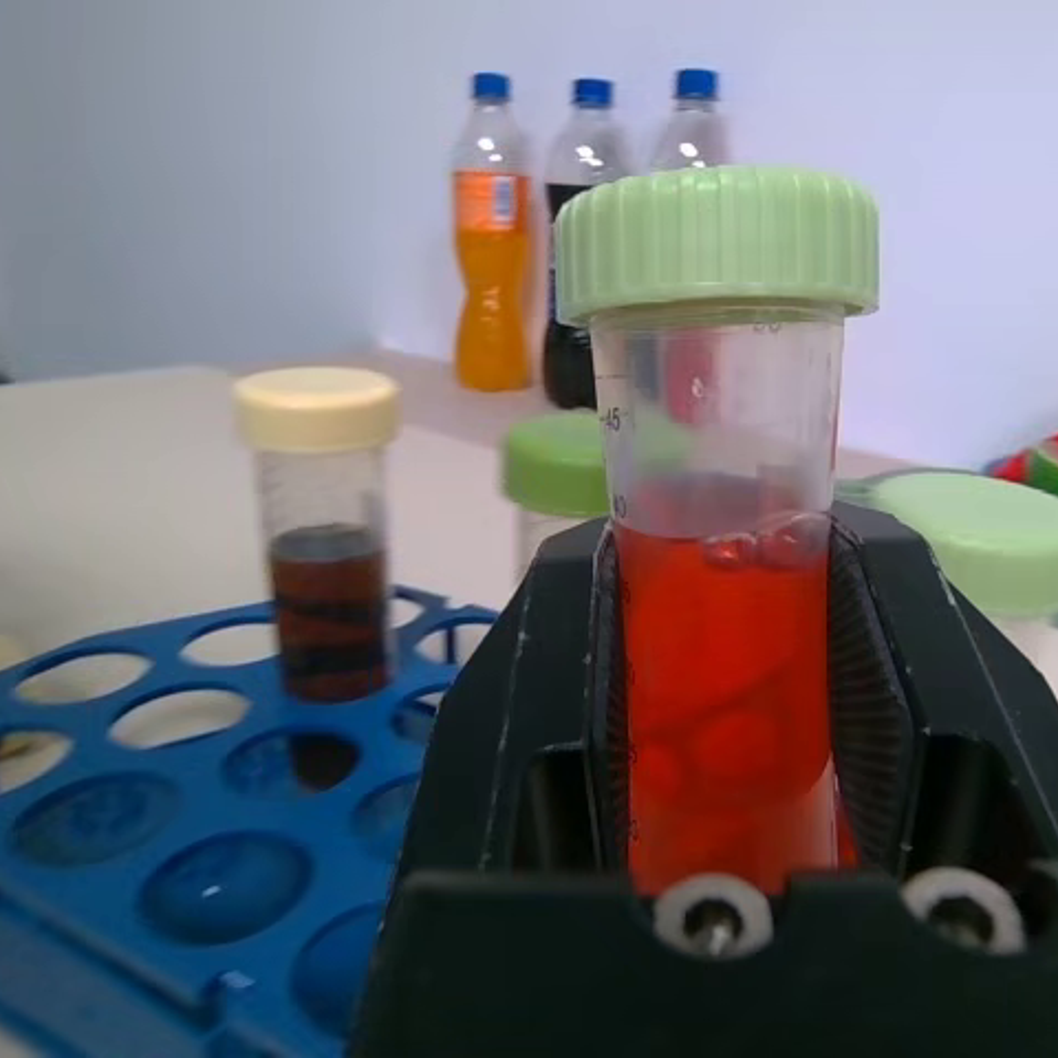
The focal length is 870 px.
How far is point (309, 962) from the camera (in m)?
0.138
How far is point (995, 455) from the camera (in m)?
0.585
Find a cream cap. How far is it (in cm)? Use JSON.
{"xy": [294, 408], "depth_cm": 18.1}
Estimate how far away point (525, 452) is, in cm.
16.0
